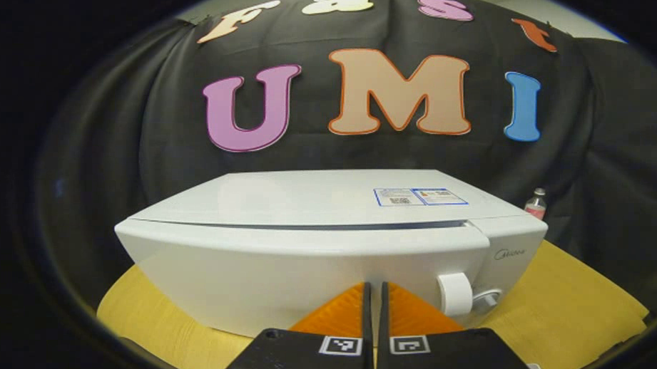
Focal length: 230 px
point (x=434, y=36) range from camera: 17.5 inches
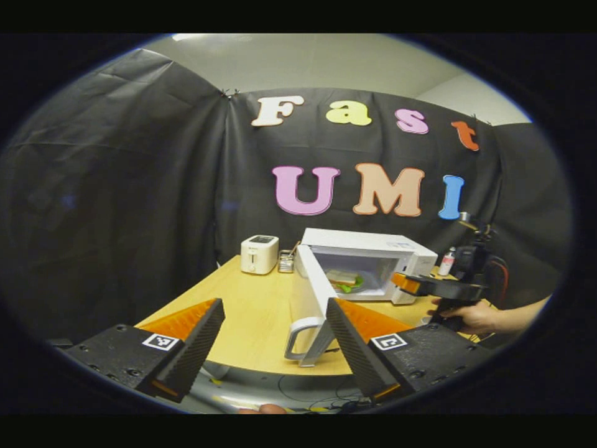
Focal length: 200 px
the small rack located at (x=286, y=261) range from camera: 33.6 inches
